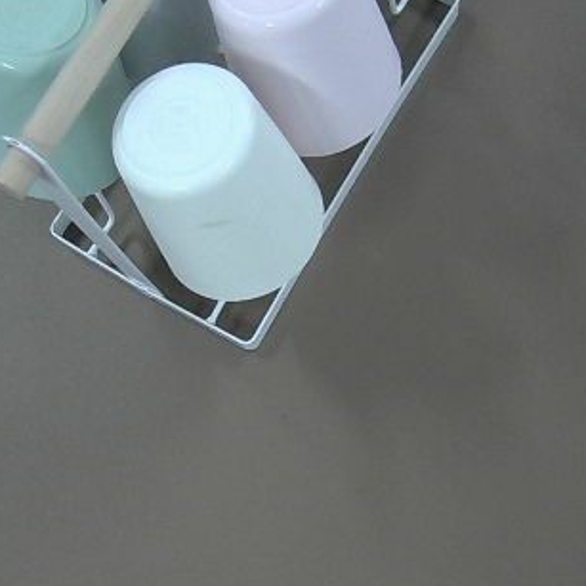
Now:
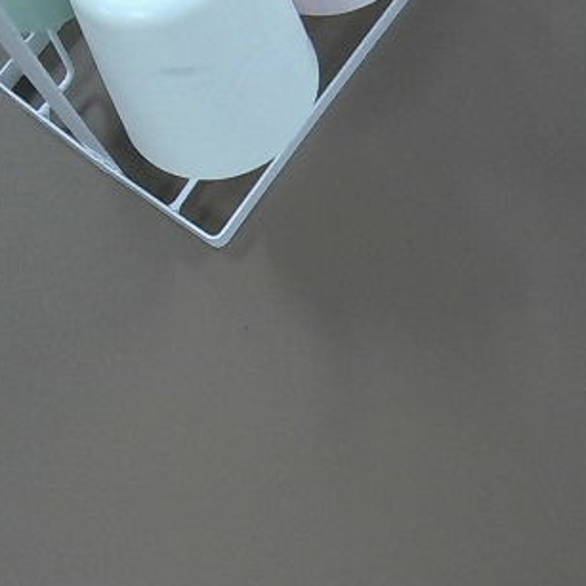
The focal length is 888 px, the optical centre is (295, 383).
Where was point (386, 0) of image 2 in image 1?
[371, 134]
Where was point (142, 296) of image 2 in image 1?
[190, 398]
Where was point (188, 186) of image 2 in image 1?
[220, 304]
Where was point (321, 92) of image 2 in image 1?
[325, 212]
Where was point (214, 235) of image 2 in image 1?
[247, 340]
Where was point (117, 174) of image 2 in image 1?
[159, 298]
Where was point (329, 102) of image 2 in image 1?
[332, 216]
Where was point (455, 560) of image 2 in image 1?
out of view
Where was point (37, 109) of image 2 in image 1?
[86, 251]
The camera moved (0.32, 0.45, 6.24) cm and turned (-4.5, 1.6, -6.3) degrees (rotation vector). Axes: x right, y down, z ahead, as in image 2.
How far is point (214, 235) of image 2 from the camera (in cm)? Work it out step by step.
Same point in image 1: (247, 340)
Lens distortion: small
With the camera's turn undone = (247, 340) rotated by (4.5, -1.6, 6.3) degrees = (231, 263)
Disparity in y = 263 − 235 = 28 px
Pixels from centre = 263 − 383 = -120 px
Depth = (focal length × move down − pixels from centre × move ahead) / disparity = (888 × 0.45 − (-120) × 6.24) / 28 = (399.6 − (-748.8)) / 28 = 1148.4 / 28 = 41.0 cm
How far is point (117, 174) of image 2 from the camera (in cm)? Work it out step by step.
Same point in image 1: (159, 298)
Lens distortion: small
With the camera's turn undone = (159, 298) rotated by (4.5, -1.6, 6.3) degrees = (146, 210)
Disparity in y = 210 − 174 = 36 px
Pixels from centre = 210 − 383 = -173 px
Depth = (focal length × move down − pixels from centre × move ahead) / disparity = (888 × 0.45 − (-173) × 6.24) / 36 = (399.6 − (-1079.52)) / 36 = 1479.12 / 36 = 41.1 cm
